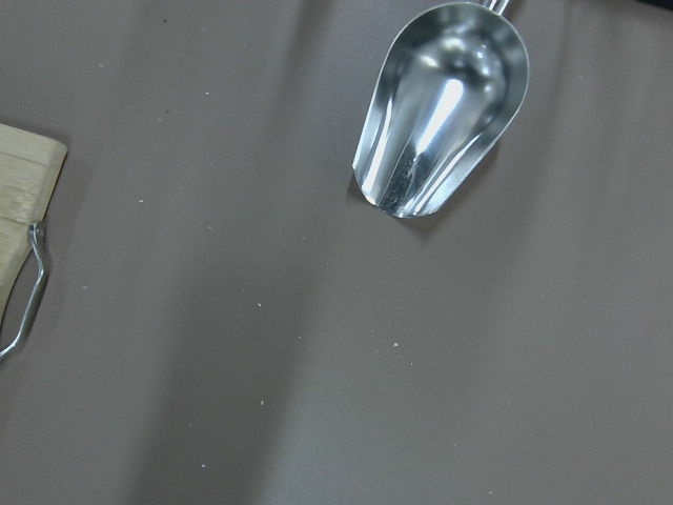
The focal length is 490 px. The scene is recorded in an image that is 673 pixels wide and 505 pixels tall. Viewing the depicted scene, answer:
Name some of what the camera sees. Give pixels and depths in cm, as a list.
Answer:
- metal scoop (442, 105): 34.1 cm

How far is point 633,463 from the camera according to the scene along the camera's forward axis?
343 millimetres

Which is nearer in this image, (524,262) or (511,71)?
(511,71)

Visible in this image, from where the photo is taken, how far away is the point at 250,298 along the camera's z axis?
357 millimetres

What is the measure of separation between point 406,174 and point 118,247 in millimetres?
219

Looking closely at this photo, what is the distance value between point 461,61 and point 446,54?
12mm

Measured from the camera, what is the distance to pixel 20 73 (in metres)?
0.375

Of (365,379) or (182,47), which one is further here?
(182,47)

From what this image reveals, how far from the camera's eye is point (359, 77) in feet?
1.227

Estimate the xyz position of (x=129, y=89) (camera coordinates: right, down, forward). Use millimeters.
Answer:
(-160, -124, 374)

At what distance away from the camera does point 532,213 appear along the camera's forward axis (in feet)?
1.186

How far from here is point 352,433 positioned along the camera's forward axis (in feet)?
1.136

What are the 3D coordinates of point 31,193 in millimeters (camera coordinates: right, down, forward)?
(-221, -42, 349)

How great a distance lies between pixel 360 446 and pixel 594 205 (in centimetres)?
24.7

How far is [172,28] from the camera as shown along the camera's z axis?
379 mm

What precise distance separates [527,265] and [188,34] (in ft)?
1.026

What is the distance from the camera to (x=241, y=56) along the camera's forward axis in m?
0.376
